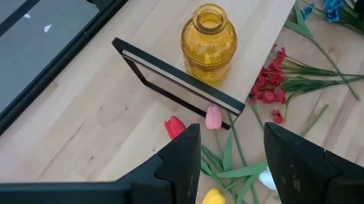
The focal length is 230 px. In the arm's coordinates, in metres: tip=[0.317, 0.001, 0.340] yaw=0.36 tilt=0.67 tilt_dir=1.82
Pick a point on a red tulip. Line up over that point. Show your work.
Red tulip: pixel (174, 128)
Spot straight below the gripper: (200, 155)
Offset right in the picture ≈ -0.050 m
Offset up in the picture ≈ 0.048 m
Picture right, in the arm's axes = (cos(yaw), sin(yaw)) = (cos(0.36), sin(0.36)) = (0.936, 0.352)
Picture up, in the arm's axes = (-sin(yaw), cos(yaw)) = (-0.352, 0.936)
Move = offset right · picture right + offset up · picture up = -0.050 · (0.936, 0.352) + 0.048 · (-0.352, 0.936) = (-0.064, 0.027) m
Target = tip + move = (0.317, 0.001) + (-0.064, 0.027) = (0.253, 0.028) m
Distance to move = √((-0.064)² + 0.027²) = 0.069 m
Lined up to begin with (within 0.02 m)? 0.069 ≥ 0.02, so no
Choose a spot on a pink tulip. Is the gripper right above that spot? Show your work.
Pink tulip: pixel (214, 116)
Spot straight below the gripper: (200, 155)
Offset right in the picture ≈ 0.025 m
Offset up in the picture ≈ 0.072 m
Picture right, in the arm's axes = (cos(yaw), sin(yaw)) = (cos(0.36), sin(0.36)) = (0.936, 0.352)
Picture up, in the arm's axes = (-sin(yaw), cos(yaw)) = (-0.352, 0.936)
Move = offset right · picture right + offset up · picture up = 0.025 · (0.936, 0.352) + 0.072 · (-0.352, 0.936) = (-0.002, 0.076) m
Target = tip + move = (0.317, 0.001) + (-0.002, 0.076) = (0.315, 0.077) m
Distance to move = √((-0.002)² + 0.076²) = 0.076 m
Lined up (within 0.02 m)? 0.076 ≥ 0.02, so no
